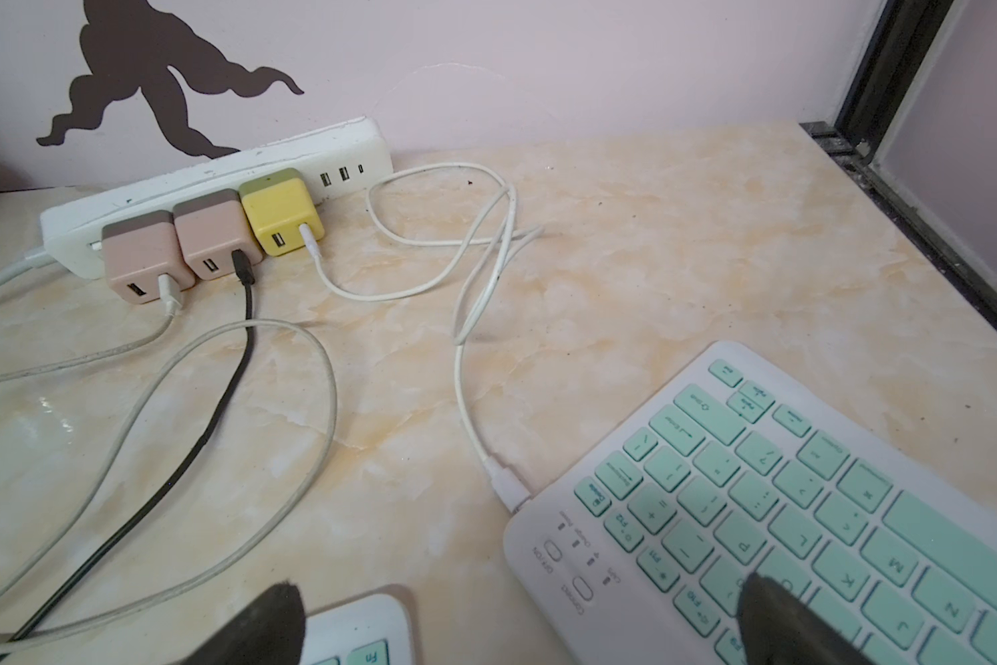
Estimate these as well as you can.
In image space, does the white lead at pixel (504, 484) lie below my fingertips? no
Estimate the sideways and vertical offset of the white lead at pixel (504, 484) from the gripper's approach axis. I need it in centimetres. 0.8 cm to the left; 4.8 cm down
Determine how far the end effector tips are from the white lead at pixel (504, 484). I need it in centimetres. 10.2 cm
